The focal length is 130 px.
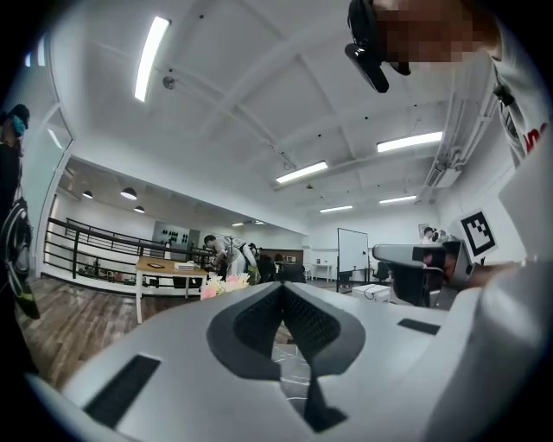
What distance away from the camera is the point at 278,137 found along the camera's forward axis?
9.303ft

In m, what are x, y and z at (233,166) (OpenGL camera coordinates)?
(-1.289, 1.516, -3.422)

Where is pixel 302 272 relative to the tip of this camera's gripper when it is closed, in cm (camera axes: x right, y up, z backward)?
(30.0, -64.0, -151.4)

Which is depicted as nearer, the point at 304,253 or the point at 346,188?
the point at 346,188

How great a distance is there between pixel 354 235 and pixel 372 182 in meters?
2.267

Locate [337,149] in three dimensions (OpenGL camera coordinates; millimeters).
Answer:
(1446, 1747, -2867)

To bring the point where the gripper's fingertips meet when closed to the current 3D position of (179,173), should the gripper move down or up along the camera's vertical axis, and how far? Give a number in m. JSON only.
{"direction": "up", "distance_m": 1.058}

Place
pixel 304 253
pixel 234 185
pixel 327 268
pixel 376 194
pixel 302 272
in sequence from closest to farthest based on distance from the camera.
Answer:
1. pixel 302 272
2. pixel 234 185
3. pixel 376 194
4. pixel 327 268
5. pixel 304 253

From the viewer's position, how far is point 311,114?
2.187 meters

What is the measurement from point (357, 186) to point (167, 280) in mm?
5967

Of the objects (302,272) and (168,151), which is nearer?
(302,272)

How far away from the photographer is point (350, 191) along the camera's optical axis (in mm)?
4357

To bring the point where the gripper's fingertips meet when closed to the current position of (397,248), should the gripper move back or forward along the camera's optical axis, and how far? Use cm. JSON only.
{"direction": "forward", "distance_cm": 3.7}

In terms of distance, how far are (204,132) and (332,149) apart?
10.291 feet

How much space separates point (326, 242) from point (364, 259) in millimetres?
2755

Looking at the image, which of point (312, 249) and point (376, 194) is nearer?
point (376, 194)

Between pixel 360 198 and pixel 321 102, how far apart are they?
12.025 ft

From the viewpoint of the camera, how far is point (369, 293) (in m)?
1.172

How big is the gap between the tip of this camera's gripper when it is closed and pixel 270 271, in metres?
2.529

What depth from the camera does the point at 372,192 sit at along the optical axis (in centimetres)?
408.6

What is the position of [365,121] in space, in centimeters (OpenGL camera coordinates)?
(173.8, 200.3, -198.3)

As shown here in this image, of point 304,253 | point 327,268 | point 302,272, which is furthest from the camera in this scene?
point 304,253

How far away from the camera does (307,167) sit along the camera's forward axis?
2497 mm

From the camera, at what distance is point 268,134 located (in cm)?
273.0

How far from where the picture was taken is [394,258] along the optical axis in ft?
0.471

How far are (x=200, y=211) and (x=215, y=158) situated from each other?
6.605 ft

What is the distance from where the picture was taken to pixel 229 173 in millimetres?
3304
